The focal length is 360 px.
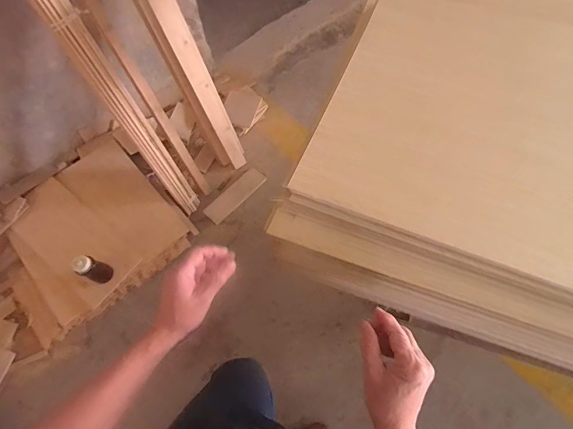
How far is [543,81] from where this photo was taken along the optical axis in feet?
1.996

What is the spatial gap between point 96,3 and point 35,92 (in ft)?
1.526

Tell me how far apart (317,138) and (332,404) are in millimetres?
1076

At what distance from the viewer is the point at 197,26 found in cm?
179.6

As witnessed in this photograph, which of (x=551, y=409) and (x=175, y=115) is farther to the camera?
(x=175, y=115)

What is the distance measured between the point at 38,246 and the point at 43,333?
39.9 cm

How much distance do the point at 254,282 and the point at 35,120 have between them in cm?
122.0

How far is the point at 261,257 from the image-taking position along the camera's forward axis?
1.583 m

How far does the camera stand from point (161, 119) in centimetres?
154.8

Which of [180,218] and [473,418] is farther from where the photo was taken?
[180,218]

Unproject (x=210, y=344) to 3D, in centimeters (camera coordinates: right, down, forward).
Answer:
(-30.7, 52.6, 147.1)

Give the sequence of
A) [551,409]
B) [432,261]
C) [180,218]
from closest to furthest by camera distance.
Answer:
1. [432,261]
2. [551,409]
3. [180,218]

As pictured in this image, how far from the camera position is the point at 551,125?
59.0 centimetres

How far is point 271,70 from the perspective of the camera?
210.6cm

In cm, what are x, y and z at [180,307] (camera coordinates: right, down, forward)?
(-13.8, 12.1, 47.5)

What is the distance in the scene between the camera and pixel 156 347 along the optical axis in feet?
1.523

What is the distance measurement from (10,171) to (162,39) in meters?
0.970

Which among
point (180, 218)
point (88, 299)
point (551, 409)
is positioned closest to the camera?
point (551, 409)

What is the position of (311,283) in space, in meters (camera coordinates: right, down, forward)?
(0.101, 0.282, 1.489)

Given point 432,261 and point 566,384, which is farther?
point 566,384

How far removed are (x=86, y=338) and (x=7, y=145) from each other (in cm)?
93.0

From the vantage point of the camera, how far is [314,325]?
143.5 cm

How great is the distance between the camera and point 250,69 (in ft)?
6.927
